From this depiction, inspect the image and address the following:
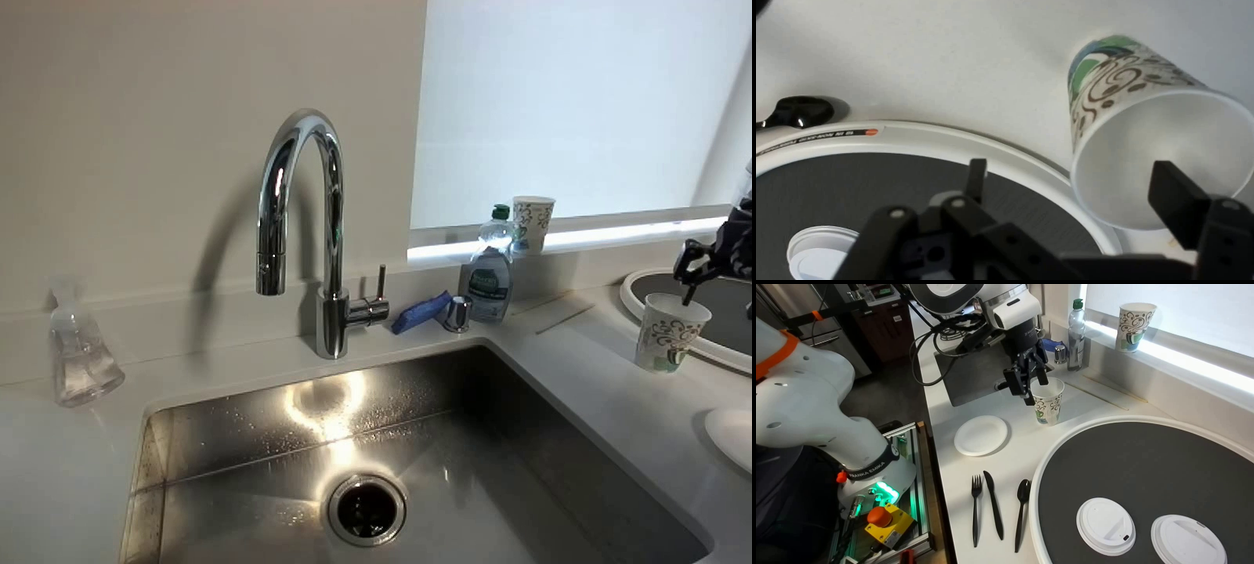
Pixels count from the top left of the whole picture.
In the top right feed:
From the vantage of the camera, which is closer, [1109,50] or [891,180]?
[1109,50]

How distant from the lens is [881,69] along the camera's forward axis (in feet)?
0.851

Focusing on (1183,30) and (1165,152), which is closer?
(1165,152)

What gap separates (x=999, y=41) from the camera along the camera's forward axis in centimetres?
24.9

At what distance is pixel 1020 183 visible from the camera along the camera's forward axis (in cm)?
28.2

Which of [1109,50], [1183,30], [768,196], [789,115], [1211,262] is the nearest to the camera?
[1211,262]

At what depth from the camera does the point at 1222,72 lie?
26.6 centimetres

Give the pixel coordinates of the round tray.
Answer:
[883, 185]

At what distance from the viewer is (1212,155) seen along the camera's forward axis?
7.68 inches

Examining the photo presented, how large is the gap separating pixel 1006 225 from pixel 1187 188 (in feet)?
0.249

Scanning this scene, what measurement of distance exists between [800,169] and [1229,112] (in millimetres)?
295

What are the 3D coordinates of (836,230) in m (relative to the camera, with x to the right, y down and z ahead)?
(-0.154, 0.083, 0.323)

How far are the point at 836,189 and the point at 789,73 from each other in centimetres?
10.0

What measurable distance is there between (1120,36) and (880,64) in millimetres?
171

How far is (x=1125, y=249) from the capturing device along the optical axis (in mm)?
376

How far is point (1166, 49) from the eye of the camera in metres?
0.255

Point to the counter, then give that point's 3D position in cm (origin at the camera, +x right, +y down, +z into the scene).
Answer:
(980, 59), at (-1.8, -5.8, 25.7)

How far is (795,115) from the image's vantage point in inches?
10.55

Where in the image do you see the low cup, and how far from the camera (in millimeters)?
[1120,88], 170 millimeters

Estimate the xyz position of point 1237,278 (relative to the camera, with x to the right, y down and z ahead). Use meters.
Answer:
(0.051, 0.031, 0.079)
